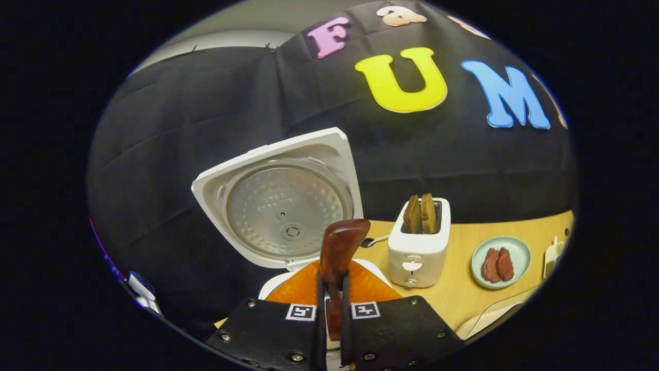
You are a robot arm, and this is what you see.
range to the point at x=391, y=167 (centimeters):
64.9
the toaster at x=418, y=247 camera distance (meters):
0.267
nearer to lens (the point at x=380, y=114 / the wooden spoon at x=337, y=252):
wooden spoon at x=337, y=252
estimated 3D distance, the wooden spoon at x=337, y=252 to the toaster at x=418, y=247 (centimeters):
25.5
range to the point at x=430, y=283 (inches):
10.9
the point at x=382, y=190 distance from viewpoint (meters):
0.717
